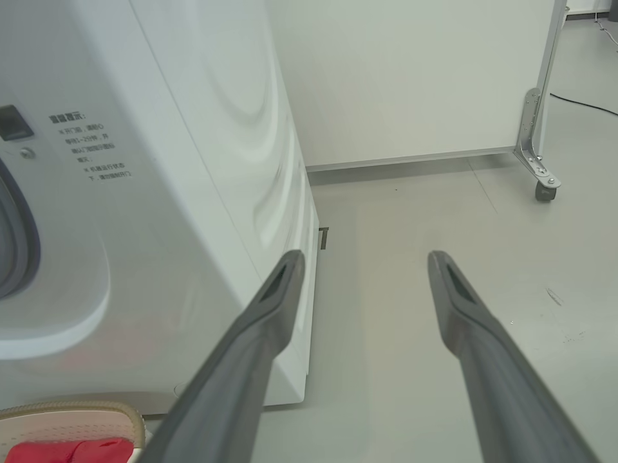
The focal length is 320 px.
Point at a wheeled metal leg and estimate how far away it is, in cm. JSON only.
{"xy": [549, 182], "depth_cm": 73.3}
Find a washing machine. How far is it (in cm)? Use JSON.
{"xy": [129, 187], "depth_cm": 19.6}
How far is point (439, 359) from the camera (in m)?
0.497
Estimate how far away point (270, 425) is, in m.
0.447
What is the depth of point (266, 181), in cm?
38.1
